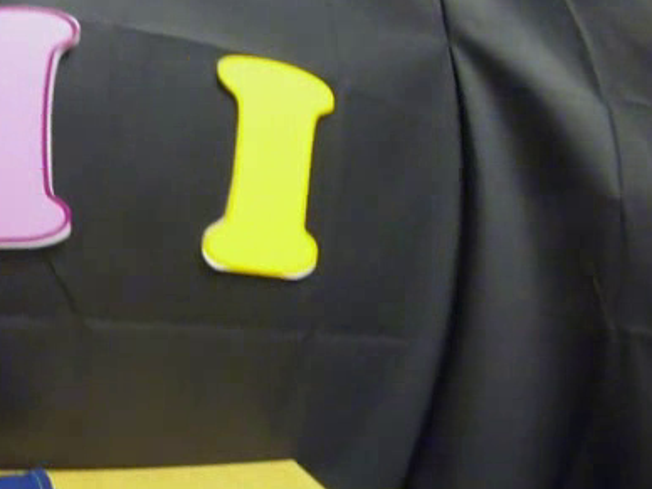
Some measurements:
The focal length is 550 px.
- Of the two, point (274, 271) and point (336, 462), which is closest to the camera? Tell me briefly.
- Point (274, 271) is nearer the lens.
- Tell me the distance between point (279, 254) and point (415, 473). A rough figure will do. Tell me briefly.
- It's about 18 inches.
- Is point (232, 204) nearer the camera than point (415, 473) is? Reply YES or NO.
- YES
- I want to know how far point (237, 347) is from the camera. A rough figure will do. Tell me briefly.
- It's 25 inches away.
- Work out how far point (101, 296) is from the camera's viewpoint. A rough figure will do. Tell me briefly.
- Looks like 21 inches.
